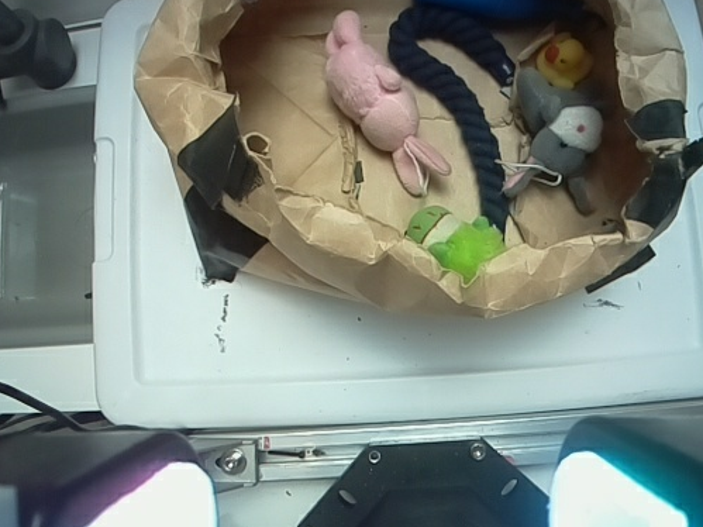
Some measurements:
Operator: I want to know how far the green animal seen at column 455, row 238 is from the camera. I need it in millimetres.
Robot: 258 millimetres
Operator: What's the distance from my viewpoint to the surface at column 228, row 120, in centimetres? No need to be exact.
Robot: 20 centimetres
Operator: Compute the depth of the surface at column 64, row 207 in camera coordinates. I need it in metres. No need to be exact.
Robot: 0.31 metres
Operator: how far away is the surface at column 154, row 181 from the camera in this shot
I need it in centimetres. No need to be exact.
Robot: 30 centimetres
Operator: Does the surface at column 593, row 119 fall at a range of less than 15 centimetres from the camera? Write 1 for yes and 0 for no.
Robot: 0
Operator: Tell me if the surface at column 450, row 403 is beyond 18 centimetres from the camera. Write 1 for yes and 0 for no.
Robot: 1
